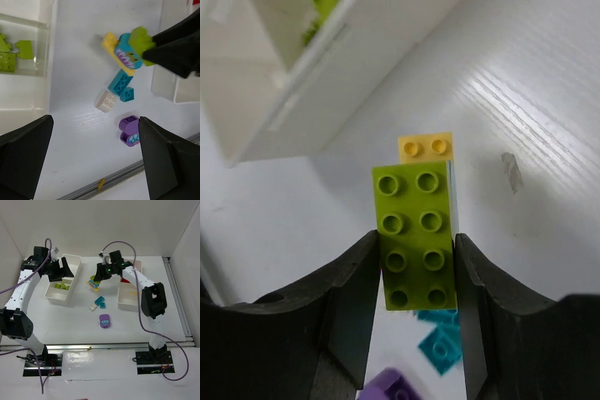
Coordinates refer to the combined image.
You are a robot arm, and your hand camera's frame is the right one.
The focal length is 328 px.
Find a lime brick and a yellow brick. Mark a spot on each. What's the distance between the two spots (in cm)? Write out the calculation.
Lime brick: at (415, 208), depth ≈ 13.6 cm
Yellow brick: at (426, 148), depth ≈ 14.8 cm
Gap across the image ≈ 2.7 cm
Depth gap = 14.8 - 13.6 = 1.2 cm
Distance = √(gap across the image² + depth gap²) = √(2.7² + 1.2²) = 3.0 cm
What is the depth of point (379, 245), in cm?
13.6
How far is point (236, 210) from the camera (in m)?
0.446
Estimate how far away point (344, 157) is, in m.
0.335
